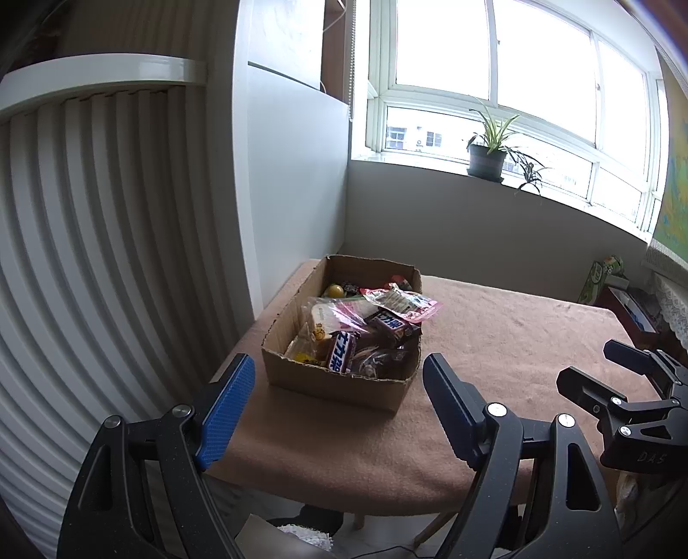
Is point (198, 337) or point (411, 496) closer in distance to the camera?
point (411, 496)

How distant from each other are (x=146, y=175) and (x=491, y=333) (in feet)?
1.919

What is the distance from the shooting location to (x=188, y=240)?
359 millimetres

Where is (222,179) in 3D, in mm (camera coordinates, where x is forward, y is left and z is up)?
(288, 145, 133)

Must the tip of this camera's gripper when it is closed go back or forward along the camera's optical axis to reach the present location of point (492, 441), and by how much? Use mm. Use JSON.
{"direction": "back", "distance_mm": 72}

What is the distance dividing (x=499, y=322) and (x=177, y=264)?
0.561 metres

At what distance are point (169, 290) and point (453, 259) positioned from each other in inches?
35.79

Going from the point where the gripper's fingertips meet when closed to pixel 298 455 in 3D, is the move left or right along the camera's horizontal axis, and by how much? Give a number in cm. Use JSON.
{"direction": "left", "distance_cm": 4.0}

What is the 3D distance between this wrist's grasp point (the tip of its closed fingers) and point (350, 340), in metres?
0.176

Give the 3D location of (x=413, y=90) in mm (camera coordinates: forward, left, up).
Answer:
(1204, -439, 1148)

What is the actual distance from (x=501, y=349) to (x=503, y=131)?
2.512ft

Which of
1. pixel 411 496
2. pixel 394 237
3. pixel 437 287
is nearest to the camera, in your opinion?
pixel 411 496

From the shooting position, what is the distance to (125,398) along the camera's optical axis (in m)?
0.278

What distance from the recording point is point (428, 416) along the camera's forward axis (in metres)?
0.263

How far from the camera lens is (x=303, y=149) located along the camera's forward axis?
1.588 feet

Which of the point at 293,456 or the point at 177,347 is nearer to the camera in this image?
the point at 293,456

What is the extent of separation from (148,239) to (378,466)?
1.337ft

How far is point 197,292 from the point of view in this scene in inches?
16.34

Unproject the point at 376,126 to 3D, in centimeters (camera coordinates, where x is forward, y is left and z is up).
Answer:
(136.2, -22.0, 94.7)

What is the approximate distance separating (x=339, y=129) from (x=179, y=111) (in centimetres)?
54.2

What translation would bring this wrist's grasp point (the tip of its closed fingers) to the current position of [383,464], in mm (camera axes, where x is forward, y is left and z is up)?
(84, -44, -141)

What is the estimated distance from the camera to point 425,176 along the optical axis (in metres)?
0.813

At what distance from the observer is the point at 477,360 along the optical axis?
33.6cm

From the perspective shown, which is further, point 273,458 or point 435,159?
point 435,159

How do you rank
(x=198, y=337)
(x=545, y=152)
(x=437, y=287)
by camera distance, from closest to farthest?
(x=198, y=337), (x=437, y=287), (x=545, y=152)

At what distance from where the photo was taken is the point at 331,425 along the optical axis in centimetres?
25.3

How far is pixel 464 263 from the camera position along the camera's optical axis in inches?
36.31
